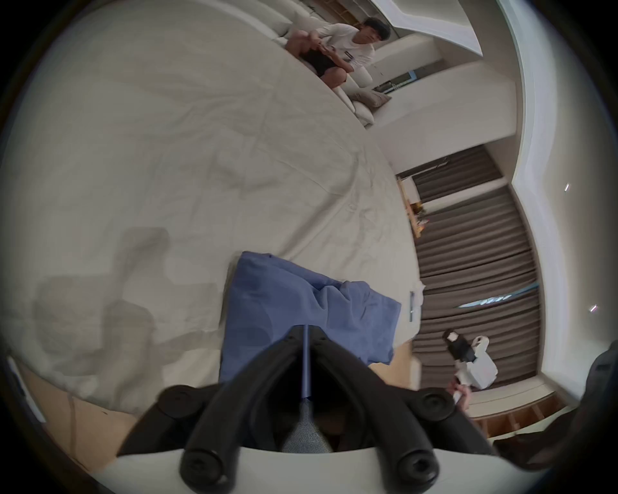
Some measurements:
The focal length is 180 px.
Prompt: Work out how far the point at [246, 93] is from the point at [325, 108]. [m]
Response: approx. 0.366 m

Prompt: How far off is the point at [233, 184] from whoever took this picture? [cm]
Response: approx. 18.7 cm

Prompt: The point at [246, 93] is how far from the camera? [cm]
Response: approx. 23.1 cm

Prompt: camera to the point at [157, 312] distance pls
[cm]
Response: approx. 10.5 cm

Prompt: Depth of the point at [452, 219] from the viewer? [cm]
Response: approx. 264.5 cm

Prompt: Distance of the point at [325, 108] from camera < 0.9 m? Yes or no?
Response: yes

